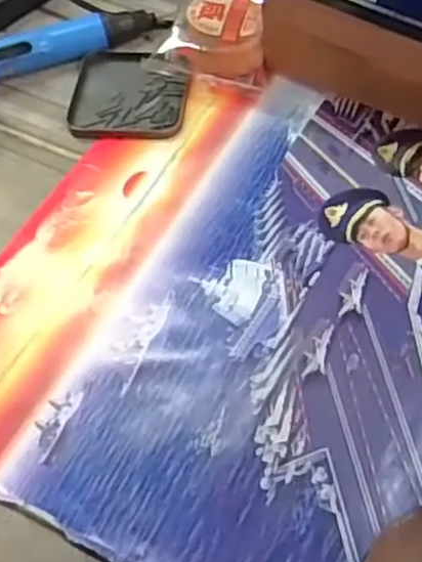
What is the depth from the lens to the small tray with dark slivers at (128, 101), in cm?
65.8
